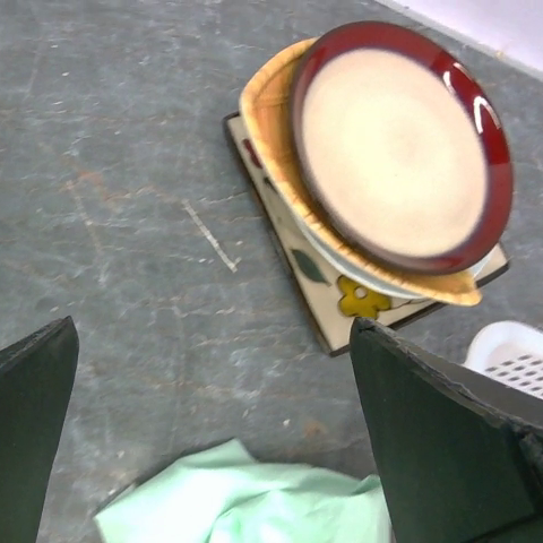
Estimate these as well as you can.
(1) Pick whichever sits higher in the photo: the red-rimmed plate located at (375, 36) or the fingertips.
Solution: the red-rimmed plate located at (375, 36)
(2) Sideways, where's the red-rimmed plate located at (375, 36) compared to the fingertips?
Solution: right by 12.3 cm
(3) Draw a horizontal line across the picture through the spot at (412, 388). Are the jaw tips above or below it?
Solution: above
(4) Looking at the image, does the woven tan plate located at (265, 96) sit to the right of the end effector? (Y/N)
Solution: Y
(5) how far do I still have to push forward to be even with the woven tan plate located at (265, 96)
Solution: 21.4 cm
